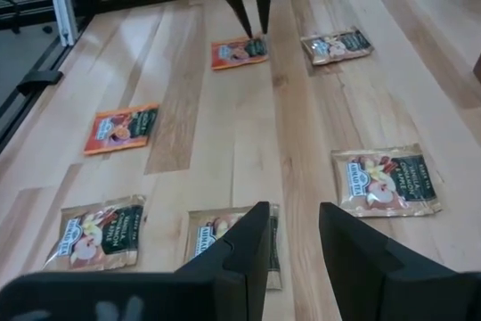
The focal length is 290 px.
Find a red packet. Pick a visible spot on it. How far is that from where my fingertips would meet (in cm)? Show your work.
Where the fingertips would meet: pixel (295, 211), depth: about 10.9 cm
Red packet: pixel (122, 126), depth: about 32.4 cm
Ahead = object depth - fingertip depth = 32.4 - 10.9 = 21.5 cm
Right of the fingertips: about -17.3 cm
Down from the fingertips: about -5.9 cm
Straight-line distance = sqrt(ahead^2 + right^2 + down^2) = sqrt(21.5^2 + (-17.3)^2 + (-5.9)^2) = 28.2 cm
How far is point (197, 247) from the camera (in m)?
0.222
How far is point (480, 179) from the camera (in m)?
0.229
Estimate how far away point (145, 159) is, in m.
0.292
